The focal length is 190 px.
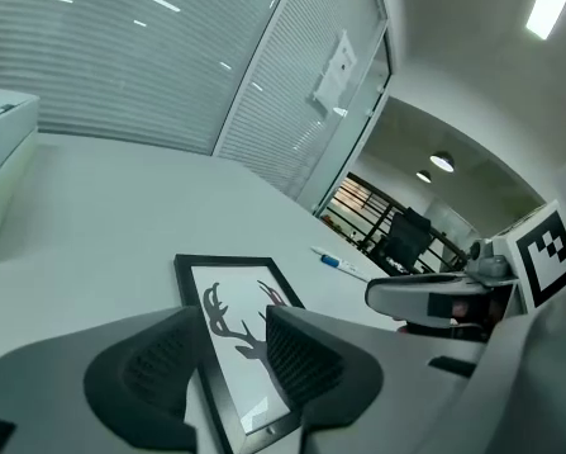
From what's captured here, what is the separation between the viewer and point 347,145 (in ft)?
7.101

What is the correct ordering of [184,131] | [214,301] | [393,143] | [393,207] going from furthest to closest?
[393,143] → [393,207] → [184,131] → [214,301]

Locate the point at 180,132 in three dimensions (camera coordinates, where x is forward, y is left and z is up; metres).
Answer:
(0.572, 0.356, 0.343)

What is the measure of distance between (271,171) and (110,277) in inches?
45.70

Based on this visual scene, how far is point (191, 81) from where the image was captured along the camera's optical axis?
0.487 metres

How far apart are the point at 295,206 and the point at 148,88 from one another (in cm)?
62.2

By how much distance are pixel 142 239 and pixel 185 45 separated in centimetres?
61.5

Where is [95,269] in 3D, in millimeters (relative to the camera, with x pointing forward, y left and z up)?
(135, 187, -48)

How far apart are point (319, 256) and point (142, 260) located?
0.353m

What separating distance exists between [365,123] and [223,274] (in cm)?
268.8

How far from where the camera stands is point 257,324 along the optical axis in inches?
7.74

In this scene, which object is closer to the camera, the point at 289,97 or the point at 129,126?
the point at 129,126

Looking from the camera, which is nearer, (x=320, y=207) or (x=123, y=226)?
(x=123, y=226)

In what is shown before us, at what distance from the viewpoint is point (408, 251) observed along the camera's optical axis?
7.209 feet

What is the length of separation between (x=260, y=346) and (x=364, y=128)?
9.015 feet

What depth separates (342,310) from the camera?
0.314m

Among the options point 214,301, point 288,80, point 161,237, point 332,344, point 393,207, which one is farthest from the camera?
point 393,207

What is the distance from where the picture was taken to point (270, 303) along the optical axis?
0.231 meters

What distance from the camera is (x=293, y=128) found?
1112 mm

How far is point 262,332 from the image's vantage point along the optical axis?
0.625 ft

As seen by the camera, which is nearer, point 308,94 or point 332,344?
point 332,344

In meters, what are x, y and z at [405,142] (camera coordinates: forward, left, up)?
(4.847, -3.510, 2.248)

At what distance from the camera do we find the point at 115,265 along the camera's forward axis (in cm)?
15.4
